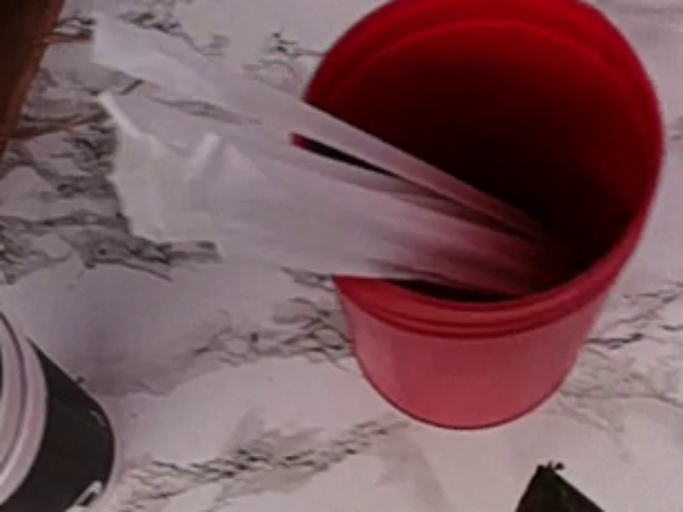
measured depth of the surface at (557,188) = 288 mm
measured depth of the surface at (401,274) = 198 mm
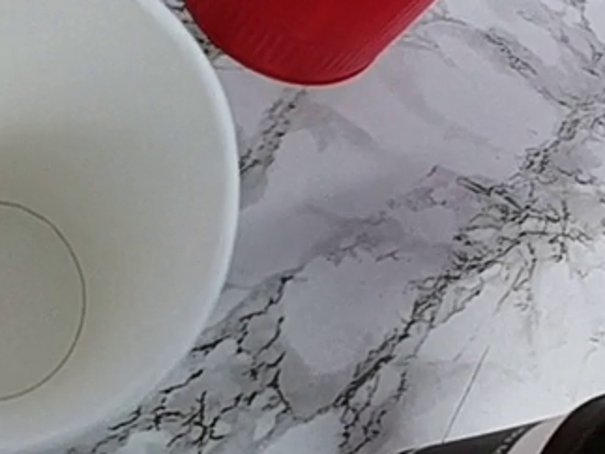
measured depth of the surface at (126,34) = 108 mm
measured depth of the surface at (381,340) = 252 mm
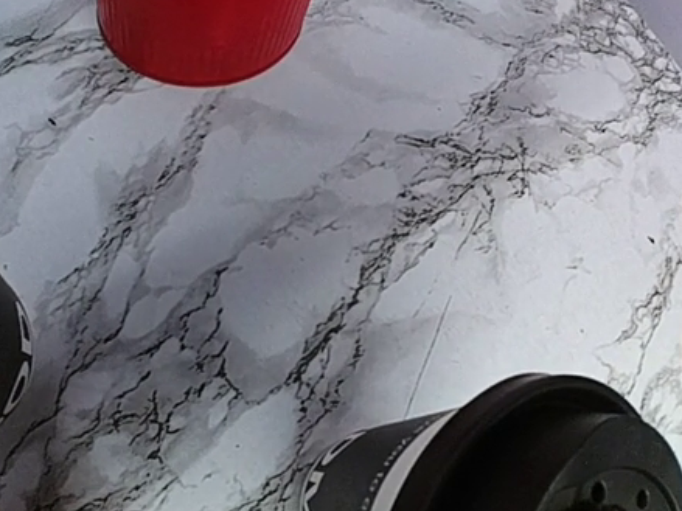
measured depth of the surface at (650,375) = 258 mm
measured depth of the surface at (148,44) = 203 mm
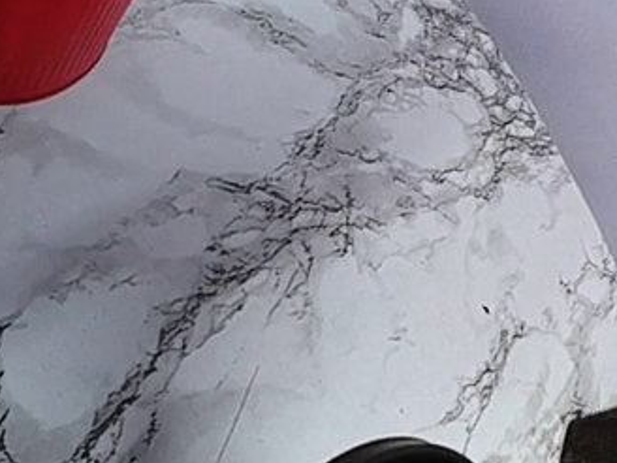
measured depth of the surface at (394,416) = 285 mm
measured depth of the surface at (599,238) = 469 mm
